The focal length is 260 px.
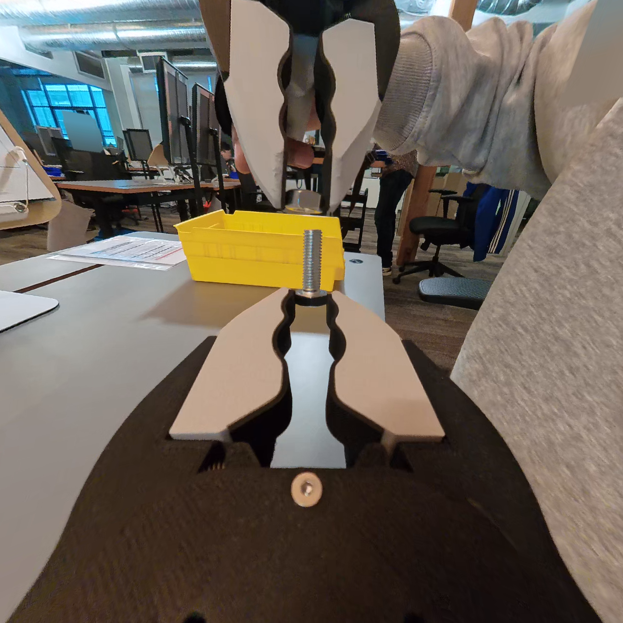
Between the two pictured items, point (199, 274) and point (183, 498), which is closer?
point (183, 498)

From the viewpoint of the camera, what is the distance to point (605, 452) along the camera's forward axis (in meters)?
0.157

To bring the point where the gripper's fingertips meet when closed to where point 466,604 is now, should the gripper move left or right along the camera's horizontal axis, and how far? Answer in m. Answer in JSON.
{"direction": "right", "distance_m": 0.024}

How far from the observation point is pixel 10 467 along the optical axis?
0.189m

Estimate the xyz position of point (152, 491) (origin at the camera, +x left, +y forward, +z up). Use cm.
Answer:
(3.3, 5.3, -3.7)

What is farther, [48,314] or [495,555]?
[48,314]

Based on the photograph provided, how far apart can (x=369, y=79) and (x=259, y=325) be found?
0.126 m

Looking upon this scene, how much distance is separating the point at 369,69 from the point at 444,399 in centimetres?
14.8

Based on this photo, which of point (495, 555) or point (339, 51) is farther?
point (339, 51)

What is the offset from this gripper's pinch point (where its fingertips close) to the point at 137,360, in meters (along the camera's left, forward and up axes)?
(0.197, 0.153, -0.065)

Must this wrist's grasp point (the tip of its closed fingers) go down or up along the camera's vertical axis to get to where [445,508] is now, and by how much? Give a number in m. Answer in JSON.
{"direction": "down", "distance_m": 0.045}

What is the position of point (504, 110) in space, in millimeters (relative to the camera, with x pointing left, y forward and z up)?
(-183, 248, 191)

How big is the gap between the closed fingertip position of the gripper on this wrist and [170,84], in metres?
1.226

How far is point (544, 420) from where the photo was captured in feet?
0.575

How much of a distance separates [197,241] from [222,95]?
342mm

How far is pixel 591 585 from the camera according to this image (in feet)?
0.436

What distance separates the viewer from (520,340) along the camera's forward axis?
19.3 centimetres

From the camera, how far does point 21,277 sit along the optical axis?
0.478 metres

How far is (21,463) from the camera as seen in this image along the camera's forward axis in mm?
192

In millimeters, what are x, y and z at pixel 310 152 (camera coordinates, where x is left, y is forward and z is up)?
(1, 181, 110)

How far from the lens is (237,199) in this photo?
13.297 ft

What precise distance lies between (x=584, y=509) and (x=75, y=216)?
3091 millimetres

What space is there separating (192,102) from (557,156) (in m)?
1.385

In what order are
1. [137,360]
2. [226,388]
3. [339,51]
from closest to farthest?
1. [226,388]
2. [339,51]
3. [137,360]

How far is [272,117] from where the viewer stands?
112mm

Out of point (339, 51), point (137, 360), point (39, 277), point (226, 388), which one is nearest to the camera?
point (226, 388)
